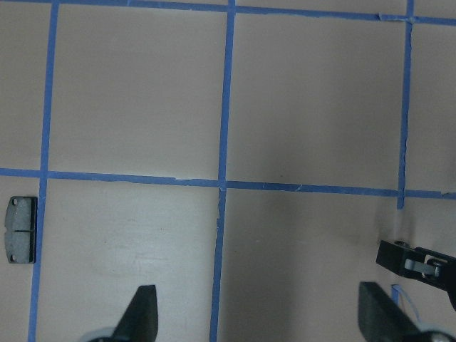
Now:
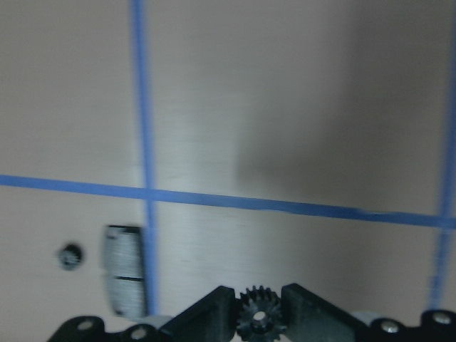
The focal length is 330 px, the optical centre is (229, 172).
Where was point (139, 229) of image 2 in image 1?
[34, 197]
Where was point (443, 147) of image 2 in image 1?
[217, 141]
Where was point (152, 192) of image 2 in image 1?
[46, 172]
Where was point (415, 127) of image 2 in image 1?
[201, 130]
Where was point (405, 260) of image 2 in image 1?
[203, 210]
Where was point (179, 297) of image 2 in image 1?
[59, 246]
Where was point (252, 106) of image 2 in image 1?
[109, 118]
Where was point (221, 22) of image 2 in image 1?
[92, 73]
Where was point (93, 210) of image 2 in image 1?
[4, 186]
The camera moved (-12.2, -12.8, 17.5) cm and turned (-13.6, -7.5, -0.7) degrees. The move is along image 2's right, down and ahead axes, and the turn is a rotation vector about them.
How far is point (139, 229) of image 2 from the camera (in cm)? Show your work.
In image 1: (34, 197)
Lens distortion: small
With the camera's turn undone = (34, 197) rotated by (13.6, 7.5, 0.7) degrees = (87, 117)
Parallax in y = 117 - 229 = -112 px
Pixels from centre = 117 - 172 = -55 px
Depth = (focal length * move down - pixels from centre * move ahead) / parallax = (330 * (-12.8) - (-55) * 17.5) / (-112) = (-4224 - (-962.5)) / (-112) = -3261.5 / (-112) = 29.1 cm
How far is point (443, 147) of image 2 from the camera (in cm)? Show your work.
In image 1: (217, 141)
Lens distortion: small
With the camera's turn undone = (217, 141) rotated by (13.6, 7.5, 0.7) degrees = (262, 58)
Parallax in x = 262 - 443 = -181 px
Pixels from centre = 262 - 229 = 33 px
Depth = (focal length * move right - pixels from centre * move ahead) / parallax = (330 * (-12.2) - 33 * 17.5) / (-181) = (-4026 - 577.5) / (-181) = -4603.5 / (-181) = 25.4 cm
